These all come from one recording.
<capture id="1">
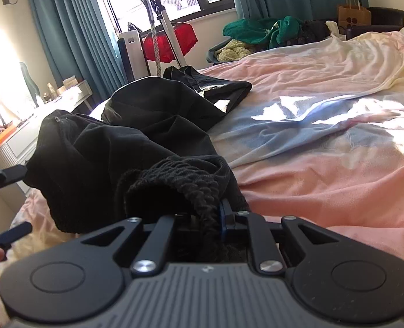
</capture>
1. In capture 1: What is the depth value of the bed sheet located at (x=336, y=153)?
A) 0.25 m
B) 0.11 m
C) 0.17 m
A
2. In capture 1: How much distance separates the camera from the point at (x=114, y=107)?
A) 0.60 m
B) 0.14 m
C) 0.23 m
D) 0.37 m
D
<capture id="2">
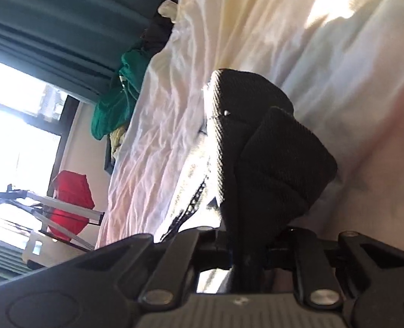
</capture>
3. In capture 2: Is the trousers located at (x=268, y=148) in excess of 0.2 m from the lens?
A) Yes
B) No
B
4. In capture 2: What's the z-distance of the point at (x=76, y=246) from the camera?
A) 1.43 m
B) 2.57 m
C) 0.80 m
A
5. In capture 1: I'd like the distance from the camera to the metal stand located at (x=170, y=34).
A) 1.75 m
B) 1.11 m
B
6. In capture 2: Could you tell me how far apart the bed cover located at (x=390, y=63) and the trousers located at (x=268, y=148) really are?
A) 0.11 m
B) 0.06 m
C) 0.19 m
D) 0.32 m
A
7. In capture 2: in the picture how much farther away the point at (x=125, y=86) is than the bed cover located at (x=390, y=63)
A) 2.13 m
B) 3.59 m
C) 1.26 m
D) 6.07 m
C
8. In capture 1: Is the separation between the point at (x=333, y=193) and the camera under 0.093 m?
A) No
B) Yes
A
